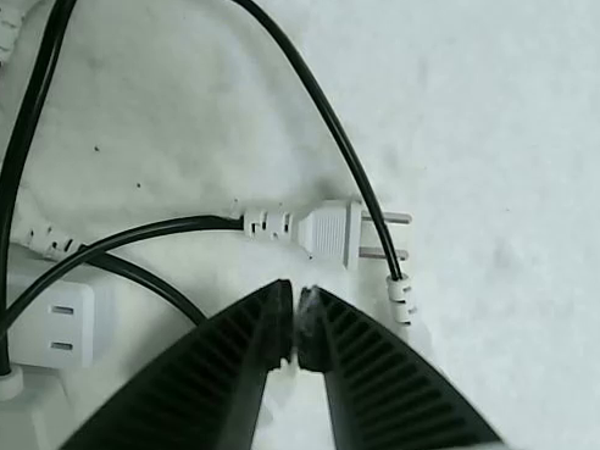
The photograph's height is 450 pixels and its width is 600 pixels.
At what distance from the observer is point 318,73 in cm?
17.2

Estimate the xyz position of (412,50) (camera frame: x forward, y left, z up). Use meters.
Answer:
(0.169, -0.035, 0.054)

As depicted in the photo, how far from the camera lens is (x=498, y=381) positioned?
0.623ft

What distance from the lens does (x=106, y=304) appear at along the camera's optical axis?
183 millimetres

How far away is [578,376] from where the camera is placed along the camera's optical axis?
0.19 m

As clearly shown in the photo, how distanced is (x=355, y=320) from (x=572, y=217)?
0.10 metres

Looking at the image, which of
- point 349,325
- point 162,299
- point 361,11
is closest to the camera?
point 349,325

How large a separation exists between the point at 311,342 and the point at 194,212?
74 millimetres

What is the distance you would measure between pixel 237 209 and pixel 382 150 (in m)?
0.05

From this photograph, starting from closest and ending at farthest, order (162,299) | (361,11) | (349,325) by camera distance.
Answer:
(349,325) < (361,11) < (162,299)

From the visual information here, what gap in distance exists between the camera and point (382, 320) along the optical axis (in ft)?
0.61

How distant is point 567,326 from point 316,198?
0.318 ft

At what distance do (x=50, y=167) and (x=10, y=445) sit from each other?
89 millimetres

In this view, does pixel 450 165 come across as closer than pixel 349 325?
No

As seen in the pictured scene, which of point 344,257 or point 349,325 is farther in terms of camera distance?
point 344,257

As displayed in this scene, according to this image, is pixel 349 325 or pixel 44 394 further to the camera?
pixel 44 394

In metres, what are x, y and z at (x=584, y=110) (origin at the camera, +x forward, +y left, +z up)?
(0.171, -0.090, 0.036)

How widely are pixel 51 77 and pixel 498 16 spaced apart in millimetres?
138

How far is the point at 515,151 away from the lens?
174 millimetres

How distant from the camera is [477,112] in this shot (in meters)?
0.17

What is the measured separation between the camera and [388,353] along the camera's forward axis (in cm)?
10.9

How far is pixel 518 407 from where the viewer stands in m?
0.19

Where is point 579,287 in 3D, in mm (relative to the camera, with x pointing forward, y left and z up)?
(182, -95, -21)
